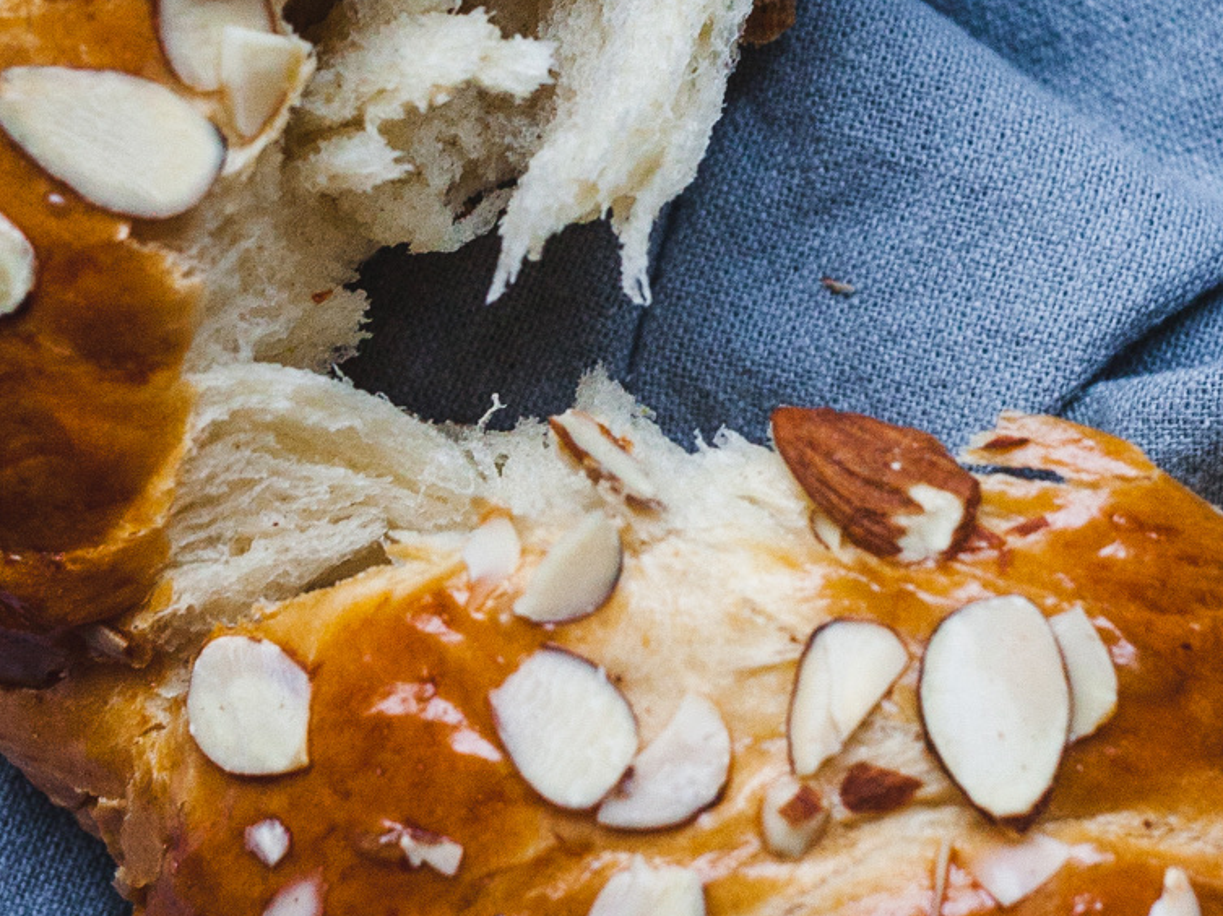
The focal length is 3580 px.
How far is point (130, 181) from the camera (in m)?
0.331
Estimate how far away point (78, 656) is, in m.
0.353
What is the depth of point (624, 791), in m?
0.329
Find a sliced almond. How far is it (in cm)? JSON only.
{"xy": [996, 702], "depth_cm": 32.9}
